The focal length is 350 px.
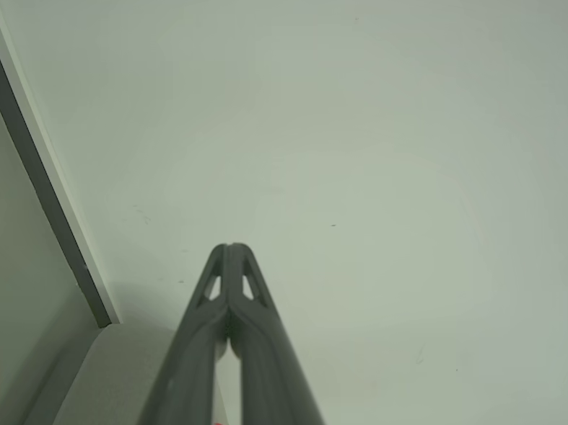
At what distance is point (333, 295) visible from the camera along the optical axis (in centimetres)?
81.2

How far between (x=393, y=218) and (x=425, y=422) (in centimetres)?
67.0

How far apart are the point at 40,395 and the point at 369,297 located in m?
0.74

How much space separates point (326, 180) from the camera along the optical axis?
0.68 meters

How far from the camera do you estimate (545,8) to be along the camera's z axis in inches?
22.41

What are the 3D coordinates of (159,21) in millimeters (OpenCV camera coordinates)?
(-189, -293, 531)

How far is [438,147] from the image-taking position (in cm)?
66.3

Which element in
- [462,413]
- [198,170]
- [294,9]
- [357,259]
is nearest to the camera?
[294,9]

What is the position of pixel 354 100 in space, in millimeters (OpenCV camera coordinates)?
(113, -182, 615)

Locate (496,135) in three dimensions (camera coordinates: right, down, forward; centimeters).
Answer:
(35.5, -12.9, 65.7)

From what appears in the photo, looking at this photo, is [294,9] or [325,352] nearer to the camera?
[294,9]

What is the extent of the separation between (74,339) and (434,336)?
2.831ft

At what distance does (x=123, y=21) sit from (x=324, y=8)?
0.30 meters

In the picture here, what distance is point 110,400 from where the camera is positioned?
22.86 inches

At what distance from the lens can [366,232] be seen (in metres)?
0.74

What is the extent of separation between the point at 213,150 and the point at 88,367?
511mm

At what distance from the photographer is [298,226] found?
721 millimetres

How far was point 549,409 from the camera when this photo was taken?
36.68 inches

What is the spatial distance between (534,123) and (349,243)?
14.25 inches

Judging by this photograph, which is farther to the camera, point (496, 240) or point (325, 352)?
point (325, 352)

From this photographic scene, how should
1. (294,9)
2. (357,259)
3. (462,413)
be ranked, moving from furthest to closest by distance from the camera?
(462,413), (357,259), (294,9)

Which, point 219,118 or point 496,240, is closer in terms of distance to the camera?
point 219,118

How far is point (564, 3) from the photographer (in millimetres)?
567
